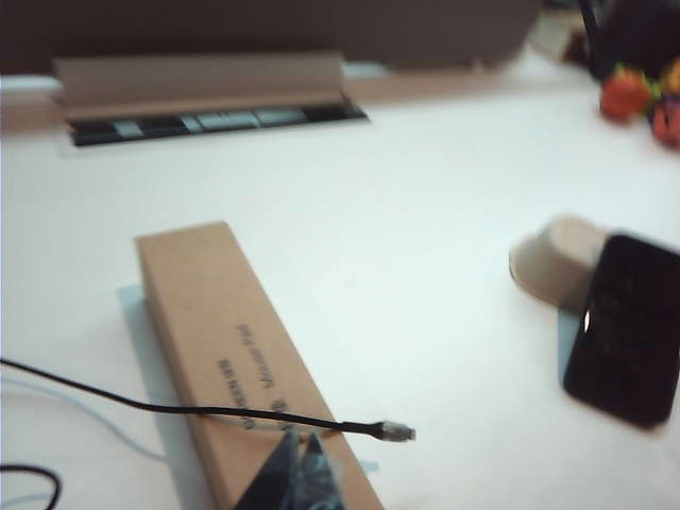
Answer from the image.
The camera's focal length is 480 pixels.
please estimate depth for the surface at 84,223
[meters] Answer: about 0.439m
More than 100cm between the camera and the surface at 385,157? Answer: no
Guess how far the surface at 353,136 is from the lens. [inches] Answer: about 25.7in
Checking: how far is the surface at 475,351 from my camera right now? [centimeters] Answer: about 41.0cm
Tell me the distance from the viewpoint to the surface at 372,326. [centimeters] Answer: about 41.1cm
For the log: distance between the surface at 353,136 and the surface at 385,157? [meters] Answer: about 0.060m
